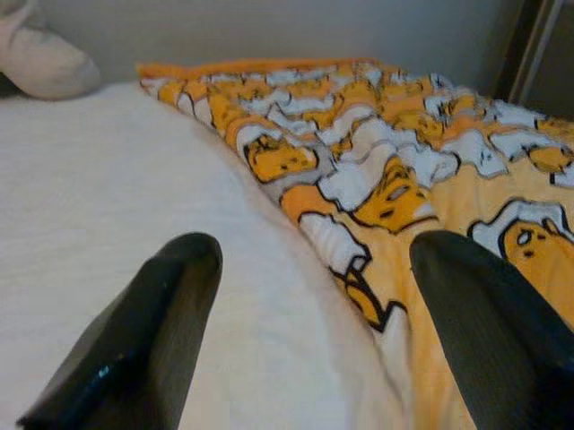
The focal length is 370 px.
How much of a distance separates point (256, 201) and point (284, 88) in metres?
0.517

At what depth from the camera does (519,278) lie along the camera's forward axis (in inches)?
2.87

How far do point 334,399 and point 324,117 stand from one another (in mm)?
588

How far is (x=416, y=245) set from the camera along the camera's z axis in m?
0.104

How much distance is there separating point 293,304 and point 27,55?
898 millimetres

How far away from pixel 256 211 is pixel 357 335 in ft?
0.757

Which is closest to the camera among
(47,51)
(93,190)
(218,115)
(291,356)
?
(291,356)

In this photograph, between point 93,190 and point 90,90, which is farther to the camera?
point 90,90

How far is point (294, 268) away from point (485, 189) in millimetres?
283

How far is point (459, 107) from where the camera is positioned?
2.502ft

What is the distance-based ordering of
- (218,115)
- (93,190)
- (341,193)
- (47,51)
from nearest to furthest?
(341,193) → (93,190) → (218,115) → (47,51)

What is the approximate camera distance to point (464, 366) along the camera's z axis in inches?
3.11

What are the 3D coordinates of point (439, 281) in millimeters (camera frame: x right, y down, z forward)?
(37, 16, 90)

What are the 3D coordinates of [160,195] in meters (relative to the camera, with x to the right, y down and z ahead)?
(-0.189, -0.029, 0.537)

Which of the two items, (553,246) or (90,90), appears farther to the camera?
(90,90)

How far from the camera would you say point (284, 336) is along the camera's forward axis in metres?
0.329

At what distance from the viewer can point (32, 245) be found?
17.55 inches

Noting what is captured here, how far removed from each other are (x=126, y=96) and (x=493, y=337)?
3.386ft

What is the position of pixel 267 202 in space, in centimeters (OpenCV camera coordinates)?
(-3.0, -1.9, 51.5)

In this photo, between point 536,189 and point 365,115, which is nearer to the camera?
point 536,189

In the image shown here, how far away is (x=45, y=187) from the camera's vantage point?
1.848ft

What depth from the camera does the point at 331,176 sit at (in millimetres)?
502

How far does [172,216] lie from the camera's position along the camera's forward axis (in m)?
0.492
